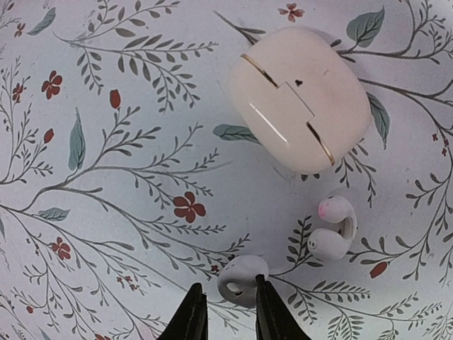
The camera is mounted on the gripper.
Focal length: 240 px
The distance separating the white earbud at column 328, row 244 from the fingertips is 0.045 meters.
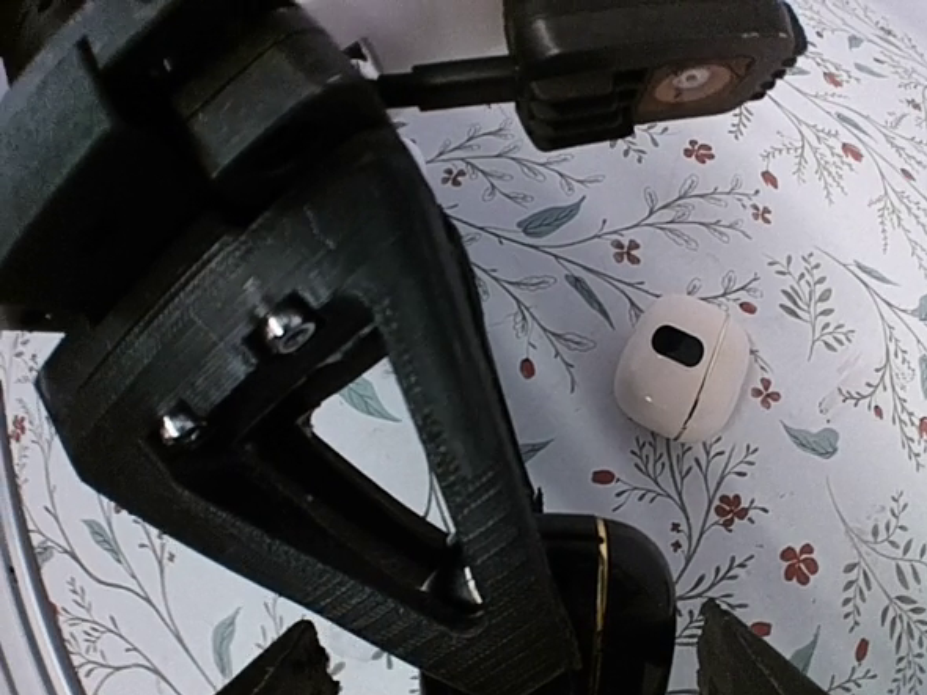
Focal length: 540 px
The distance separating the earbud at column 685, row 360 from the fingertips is 0.118 meters.
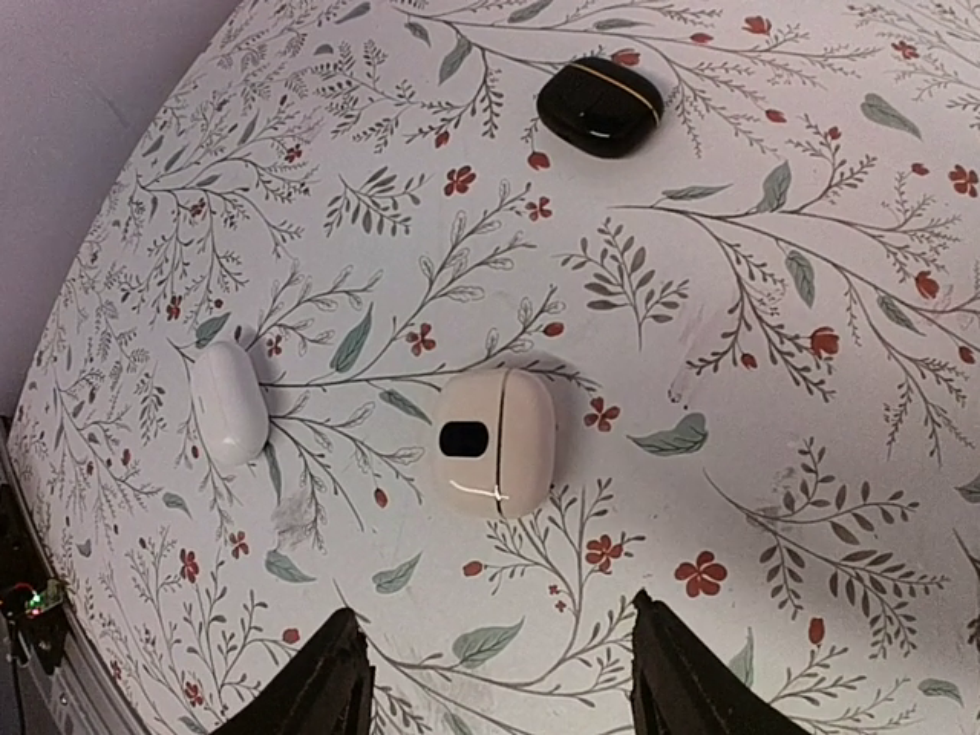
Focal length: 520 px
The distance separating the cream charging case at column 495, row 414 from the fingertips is 0.090 meters.
